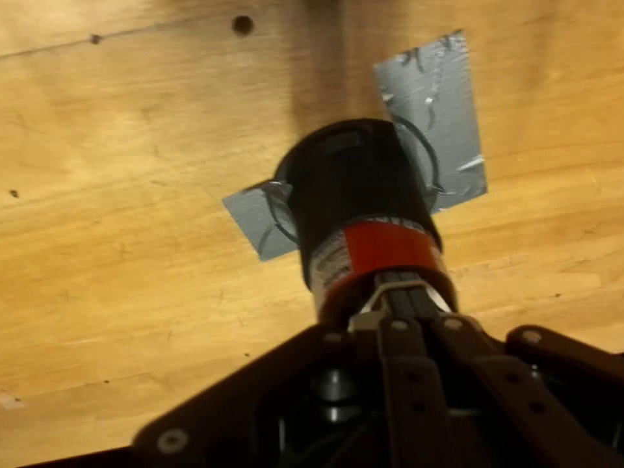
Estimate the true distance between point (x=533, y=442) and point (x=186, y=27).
22.6 cm

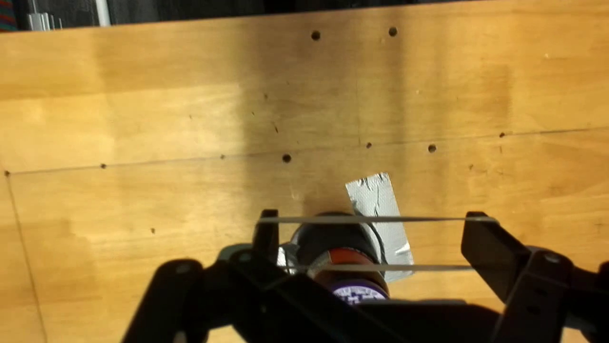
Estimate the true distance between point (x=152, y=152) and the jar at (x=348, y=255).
23.4 cm

